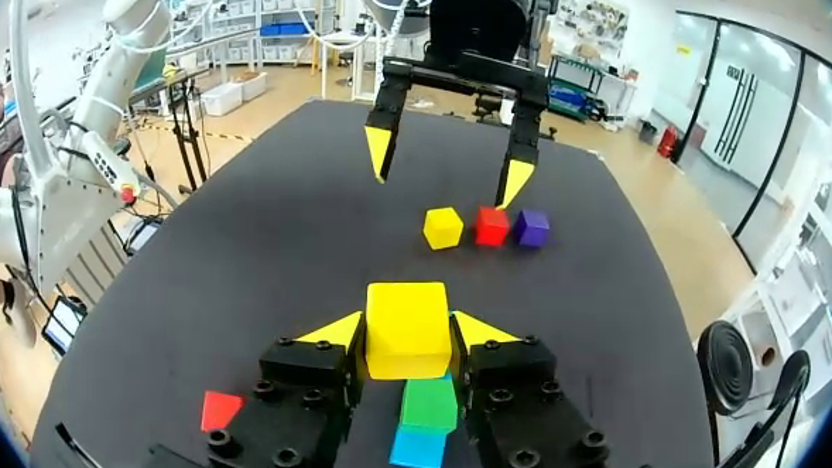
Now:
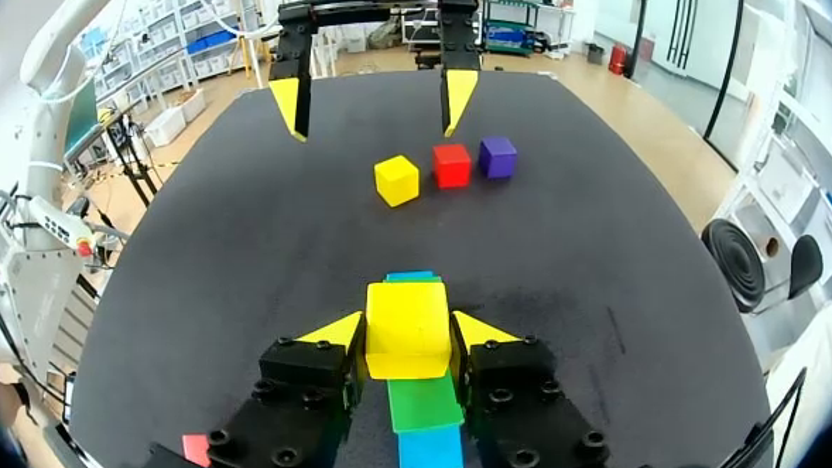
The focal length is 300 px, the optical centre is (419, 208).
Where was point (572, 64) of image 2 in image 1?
[624, 138]
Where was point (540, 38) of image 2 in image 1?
[598, 106]
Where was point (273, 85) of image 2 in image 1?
[366, 128]
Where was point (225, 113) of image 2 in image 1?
[293, 114]
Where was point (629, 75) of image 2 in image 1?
[675, 160]
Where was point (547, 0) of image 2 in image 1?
[613, 70]
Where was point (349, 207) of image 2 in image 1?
[395, 239]
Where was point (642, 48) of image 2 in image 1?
[693, 135]
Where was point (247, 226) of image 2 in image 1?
[300, 231]
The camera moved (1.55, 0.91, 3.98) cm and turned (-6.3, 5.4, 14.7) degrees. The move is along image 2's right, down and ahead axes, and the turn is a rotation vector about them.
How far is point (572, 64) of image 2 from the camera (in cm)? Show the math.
In image 1: (624, 138)
Lens distortion: too large to triangulate
Depth ≈ 333.1 cm
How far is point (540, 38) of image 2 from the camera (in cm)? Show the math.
In image 1: (598, 106)
Lens distortion: too large to triangulate
Depth ≈ 342.1 cm
